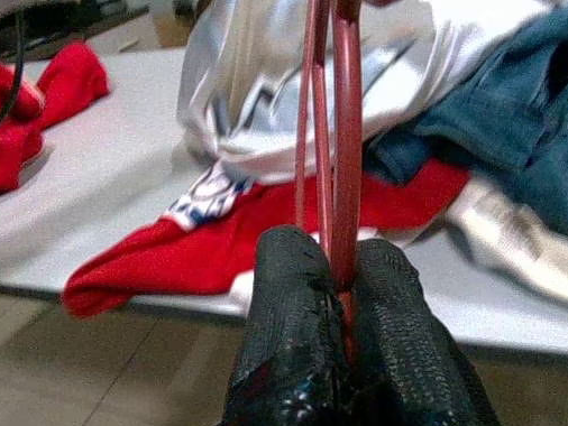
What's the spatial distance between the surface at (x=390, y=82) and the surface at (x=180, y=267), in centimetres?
~18.1 cm
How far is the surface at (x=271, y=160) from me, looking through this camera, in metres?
~0.328 m
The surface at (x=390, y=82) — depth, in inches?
~10.9 in
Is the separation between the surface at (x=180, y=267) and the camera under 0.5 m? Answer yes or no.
Yes
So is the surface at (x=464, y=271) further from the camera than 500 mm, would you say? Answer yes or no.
No
